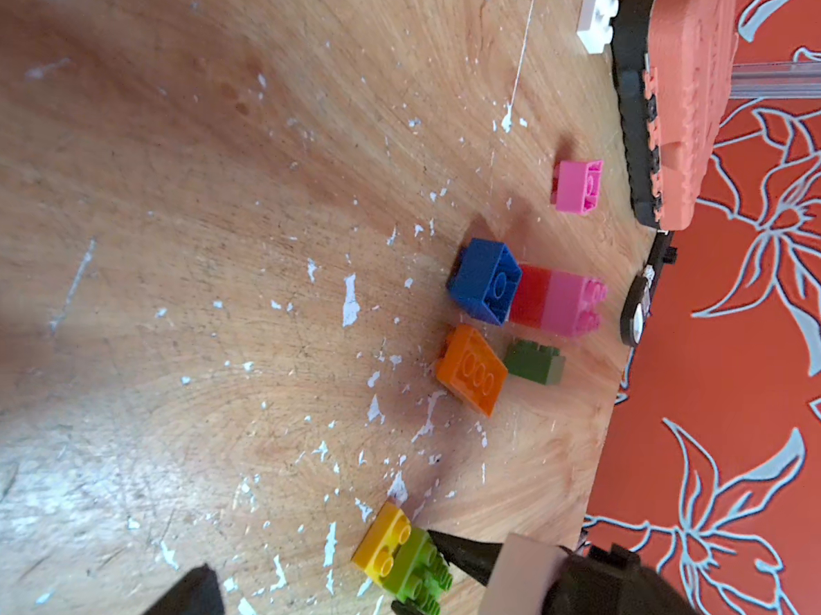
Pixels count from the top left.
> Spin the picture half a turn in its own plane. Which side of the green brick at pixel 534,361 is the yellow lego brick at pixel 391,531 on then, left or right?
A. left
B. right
B
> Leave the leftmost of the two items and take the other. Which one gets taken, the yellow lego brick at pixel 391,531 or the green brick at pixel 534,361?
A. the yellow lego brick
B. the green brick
B
